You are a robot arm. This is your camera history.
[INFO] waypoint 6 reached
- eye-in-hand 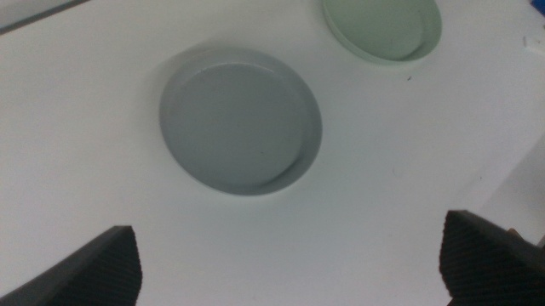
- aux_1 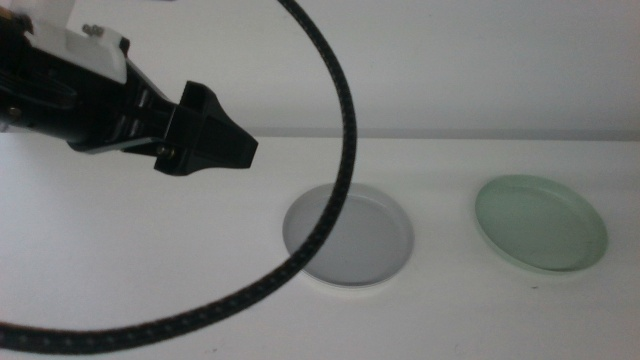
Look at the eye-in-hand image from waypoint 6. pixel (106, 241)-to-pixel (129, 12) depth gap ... 374 millimetres.
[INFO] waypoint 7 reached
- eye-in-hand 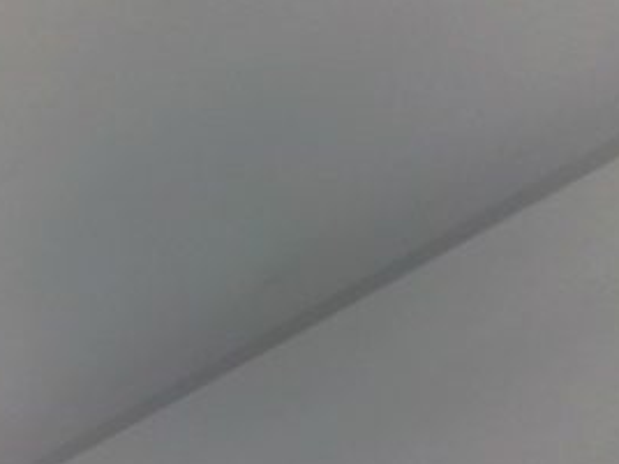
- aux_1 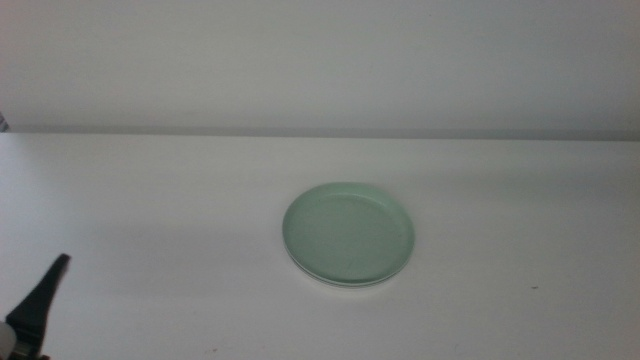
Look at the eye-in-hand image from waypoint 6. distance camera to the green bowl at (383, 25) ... 560 millimetres.
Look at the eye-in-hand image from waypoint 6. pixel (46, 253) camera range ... 354 millimetres.
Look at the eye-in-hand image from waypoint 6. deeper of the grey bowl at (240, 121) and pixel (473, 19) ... Pixel (473, 19).
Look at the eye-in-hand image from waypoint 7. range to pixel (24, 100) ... 544 millimetres.
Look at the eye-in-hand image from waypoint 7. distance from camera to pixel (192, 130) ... 582 millimetres.
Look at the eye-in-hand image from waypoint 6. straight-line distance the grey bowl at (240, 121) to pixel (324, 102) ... 117 millimetres.
